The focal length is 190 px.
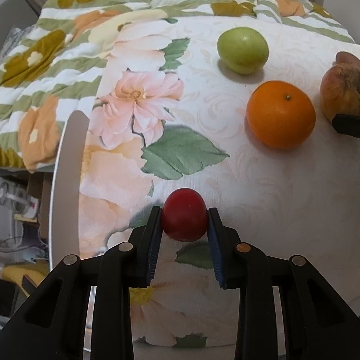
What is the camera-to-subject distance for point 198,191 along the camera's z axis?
0.473 ft

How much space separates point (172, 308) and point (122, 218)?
84mm

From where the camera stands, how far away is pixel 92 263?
0.230 ft

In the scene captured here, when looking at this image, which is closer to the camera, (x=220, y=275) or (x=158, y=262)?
(x=220, y=275)

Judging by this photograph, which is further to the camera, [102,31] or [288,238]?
[102,31]

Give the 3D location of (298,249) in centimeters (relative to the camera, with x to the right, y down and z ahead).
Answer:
(9.7, 5.9, 12.4)

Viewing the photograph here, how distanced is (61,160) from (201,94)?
5.40 inches

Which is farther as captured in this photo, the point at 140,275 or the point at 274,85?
the point at 274,85

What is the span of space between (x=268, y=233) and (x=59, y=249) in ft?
0.524

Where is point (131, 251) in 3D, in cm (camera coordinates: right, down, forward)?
(-2.1, 3.1, 7.4)

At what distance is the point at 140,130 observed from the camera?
0.530ft

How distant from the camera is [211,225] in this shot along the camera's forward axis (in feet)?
0.327

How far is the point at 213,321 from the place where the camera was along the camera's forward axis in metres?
0.114

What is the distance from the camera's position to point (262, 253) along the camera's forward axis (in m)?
0.070

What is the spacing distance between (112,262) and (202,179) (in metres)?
0.098

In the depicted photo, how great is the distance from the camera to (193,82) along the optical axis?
6.70 inches

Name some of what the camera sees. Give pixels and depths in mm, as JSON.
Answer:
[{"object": "small red fruit", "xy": [184, 214], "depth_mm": 104}]

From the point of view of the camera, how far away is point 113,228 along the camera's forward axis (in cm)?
14.2
